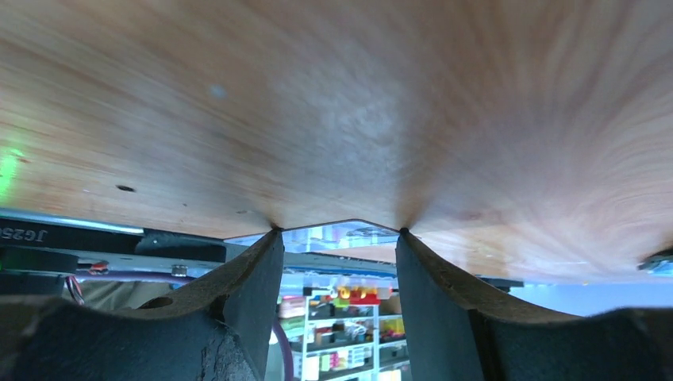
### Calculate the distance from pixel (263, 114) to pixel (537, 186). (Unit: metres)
0.070

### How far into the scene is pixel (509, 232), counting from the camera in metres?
0.145

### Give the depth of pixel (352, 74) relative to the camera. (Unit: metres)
0.043

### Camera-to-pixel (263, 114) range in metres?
0.053

